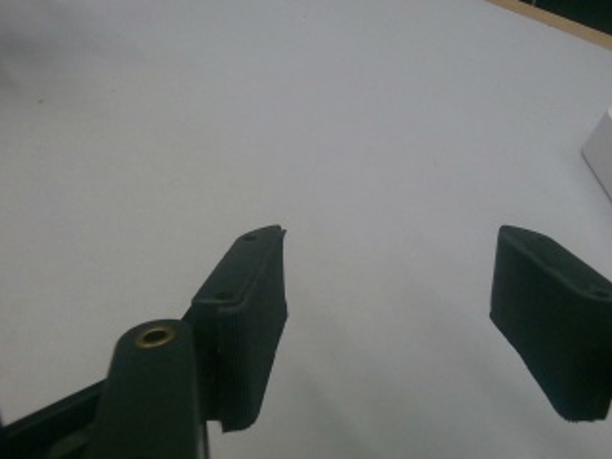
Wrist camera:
Length of the straight line joining pixel x=607, y=71 and pixel x=383, y=119, in centimeters? No need to be exact. Number only. 22
Depth to pixel x=607, y=71, please. [centimeters] No need to be exact. Number only. 33
Depth reading at pixel x=383, y=119, in centimeters? No need to be exact. Number only. 27
